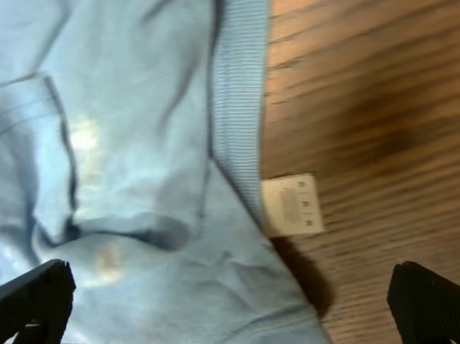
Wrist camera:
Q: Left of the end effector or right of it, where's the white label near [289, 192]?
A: right
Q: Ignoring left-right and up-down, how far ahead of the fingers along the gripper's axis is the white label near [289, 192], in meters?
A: about 0.052 m
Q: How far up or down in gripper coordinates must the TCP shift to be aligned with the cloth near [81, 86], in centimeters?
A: 4.0 cm up
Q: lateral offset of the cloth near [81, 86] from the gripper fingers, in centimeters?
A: 5.9 cm to the left
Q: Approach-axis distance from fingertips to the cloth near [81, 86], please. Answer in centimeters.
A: about 6.1 cm
